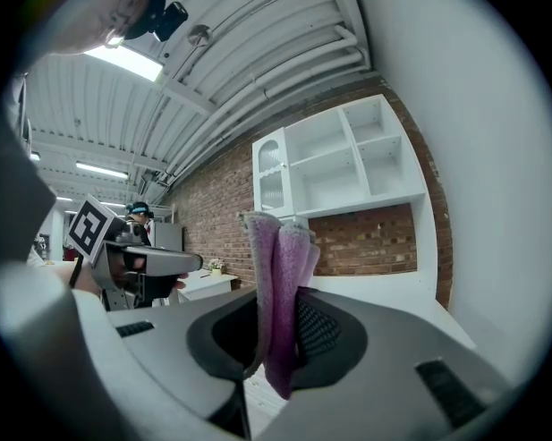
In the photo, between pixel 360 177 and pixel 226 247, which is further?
pixel 226 247

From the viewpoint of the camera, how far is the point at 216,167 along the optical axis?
6.196 feet

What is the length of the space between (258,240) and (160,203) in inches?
208.03

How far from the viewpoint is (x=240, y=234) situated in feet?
4.857

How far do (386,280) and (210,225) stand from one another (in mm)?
2024

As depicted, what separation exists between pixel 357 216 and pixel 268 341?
0.989m

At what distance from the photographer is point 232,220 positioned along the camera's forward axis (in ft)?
5.159

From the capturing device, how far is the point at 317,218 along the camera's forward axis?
102.8 cm

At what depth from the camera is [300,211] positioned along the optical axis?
0.860 meters

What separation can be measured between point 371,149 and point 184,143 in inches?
109.15

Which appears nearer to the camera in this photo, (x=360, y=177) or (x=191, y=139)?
(x=360, y=177)

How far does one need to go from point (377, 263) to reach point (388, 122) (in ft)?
3.029

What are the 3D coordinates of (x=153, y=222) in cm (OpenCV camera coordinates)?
(-211.3, 3.2, 186.6)

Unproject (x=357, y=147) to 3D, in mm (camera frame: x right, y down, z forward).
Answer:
(442, -400, 614)

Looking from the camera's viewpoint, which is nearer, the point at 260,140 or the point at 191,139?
the point at 260,140

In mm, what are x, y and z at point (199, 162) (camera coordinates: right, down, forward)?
(-1423, -1073, 2192)

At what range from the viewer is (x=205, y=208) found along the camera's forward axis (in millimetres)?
1942

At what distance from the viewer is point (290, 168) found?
2.753 feet

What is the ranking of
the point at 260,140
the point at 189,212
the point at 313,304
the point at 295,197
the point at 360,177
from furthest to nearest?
the point at 189,212 → the point at 260,140 → the point at 295,197 → the point at 360,177 → the point at 313,304

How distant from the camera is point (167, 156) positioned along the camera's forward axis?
2.219 m

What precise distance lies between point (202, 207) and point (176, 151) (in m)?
1.404

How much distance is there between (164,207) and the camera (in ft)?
8.968

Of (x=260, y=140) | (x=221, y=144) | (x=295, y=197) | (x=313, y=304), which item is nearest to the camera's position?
(x=313, y=304)
